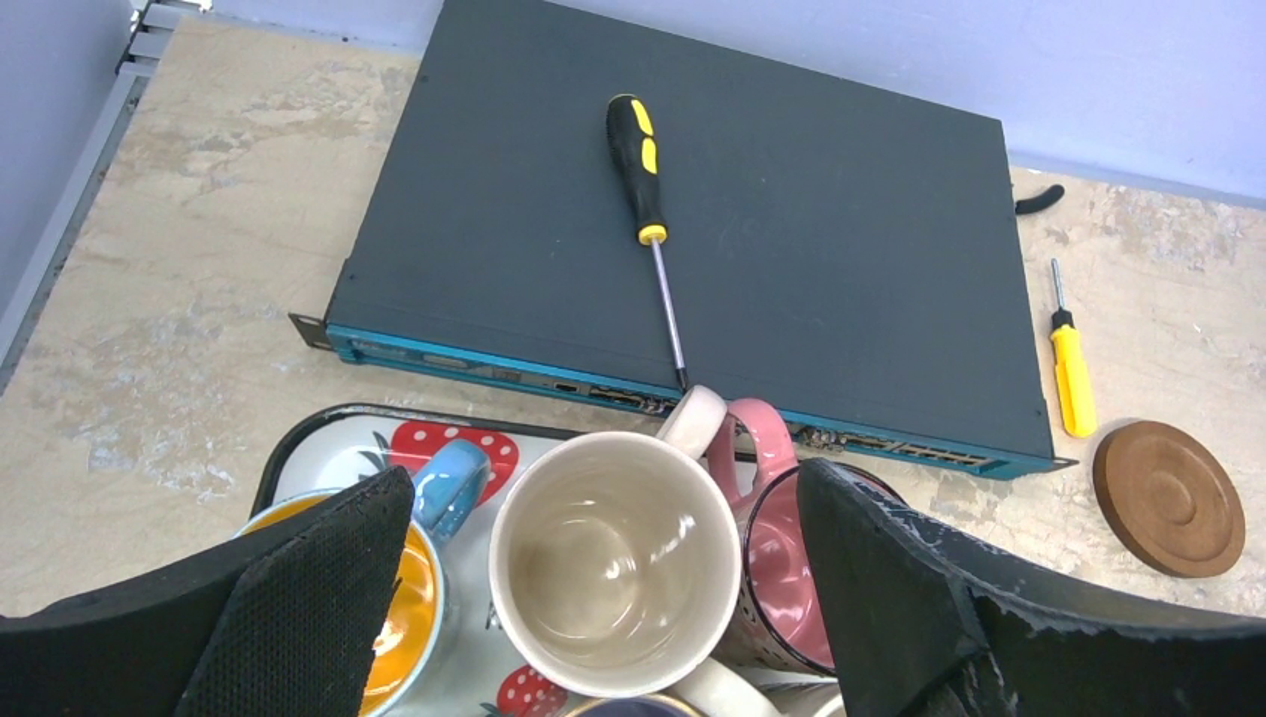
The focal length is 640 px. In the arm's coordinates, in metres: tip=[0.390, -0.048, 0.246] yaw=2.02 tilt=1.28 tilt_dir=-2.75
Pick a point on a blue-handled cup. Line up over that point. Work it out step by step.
Blue-handled cup: pixel (450, 481)
Going straight down, the gripper lands at: (546, 586)
Offset right in the picture ≈ -0.048 m
Offset up in the picture ≈ 0.030 m
Picture right, in the arm's axes = (cos(yaw), sin(yaw)) = (cos(2.02), sin(2.02)) = (-0.434, 0.901)
Picture up, in the arm's axes = (-sin(yaw), cos(yaw)) = (-0.901, -0.434)
Move = offset right × picture right + offset up × picture up = -0.048 × (-0.434, 0.901) + 0.030 × (-0.901, -0.434) = (-0.006, -0.056) m
New position = tip + move = (0.390, -0.048) + (-0.006, -0.056) = (0.384, -0.104) m
Distance to move = √((-0.006)² + (-0.056)²) = 0.056 m
Lined up to begin with (within 0.02 m)? 0.056 ≥ 0.02, so no
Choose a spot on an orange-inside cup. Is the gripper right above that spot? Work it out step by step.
Orange-inside cup: pixel (402, 643)
Going straight down, the gripper lands at: (546, 586)
Offset right in the picture ≈ -0.057 m
Offset up in the picture ≈ -0.033 m
Picture right, in the arm's axes = (cos(yaw), sin(yaw)) = (cos(2.02), sin(2.02)) = (-0.434, 0.901)
Picture up, in the arm's axes = (-sin(yaw), cos(yaw)) = (-0.901, -0.434)
Move = offset right × picture right + offset up × picture up = -0.057 × (-0.434, 0.901) + (-0.033) × (-0.901, -0.434) = (0.054, -0.037) m
New position = tip + move = (0.390, -0.048) + (0.054, -0.037) = (0.444, -0.085) m
Distance to move = √(0.054² + (-0.037)²) = 0.065 m
Lined up (within 0.02 m)? 0.065 ≥ 0.02, so no
